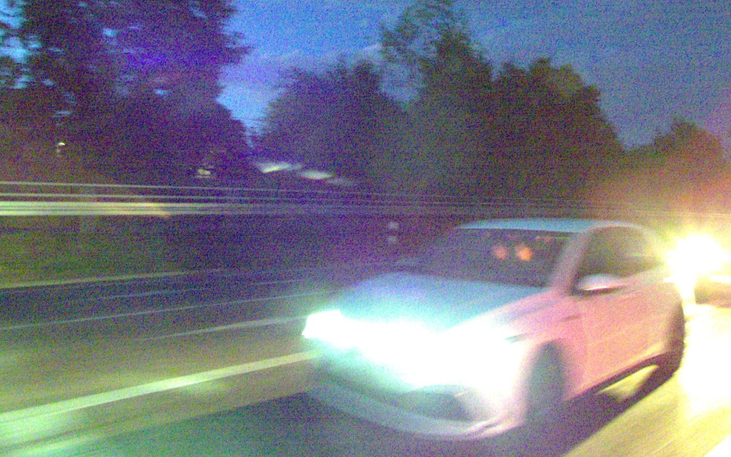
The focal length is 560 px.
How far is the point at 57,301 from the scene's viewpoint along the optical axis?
9010mm

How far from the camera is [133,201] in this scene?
55.9 ft

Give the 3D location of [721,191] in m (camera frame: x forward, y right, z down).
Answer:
(56.58, 34.14, -3.49)

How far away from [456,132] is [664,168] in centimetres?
2854

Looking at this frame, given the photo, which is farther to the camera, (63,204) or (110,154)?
(110,154)

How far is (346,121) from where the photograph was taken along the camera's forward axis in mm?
24549

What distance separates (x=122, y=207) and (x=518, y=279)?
1188cm

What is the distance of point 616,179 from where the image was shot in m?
41.2

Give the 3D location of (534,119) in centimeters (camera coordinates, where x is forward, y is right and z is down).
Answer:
(3332, 981, -611)

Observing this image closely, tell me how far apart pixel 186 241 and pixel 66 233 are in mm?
2899

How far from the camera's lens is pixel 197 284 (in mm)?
11387

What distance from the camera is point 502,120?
29.1m

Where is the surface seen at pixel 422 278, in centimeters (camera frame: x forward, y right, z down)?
(447, 44, 38)

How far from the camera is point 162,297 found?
9631 mm

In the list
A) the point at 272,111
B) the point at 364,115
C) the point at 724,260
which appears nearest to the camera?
the point at 724,260

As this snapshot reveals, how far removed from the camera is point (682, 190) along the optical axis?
49916 mm

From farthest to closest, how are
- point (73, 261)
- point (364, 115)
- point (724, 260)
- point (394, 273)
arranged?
point (364, 115)
point (73, 261)
point (724, 260)
point (394, 273)

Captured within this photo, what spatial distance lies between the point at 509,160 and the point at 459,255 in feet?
90.6

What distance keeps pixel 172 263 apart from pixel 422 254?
942cm

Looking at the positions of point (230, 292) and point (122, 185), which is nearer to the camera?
point (230, 292)

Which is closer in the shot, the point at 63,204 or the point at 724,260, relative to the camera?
the point at 724,260

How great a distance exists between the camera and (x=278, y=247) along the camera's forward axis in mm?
15852

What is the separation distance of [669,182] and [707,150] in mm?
12196
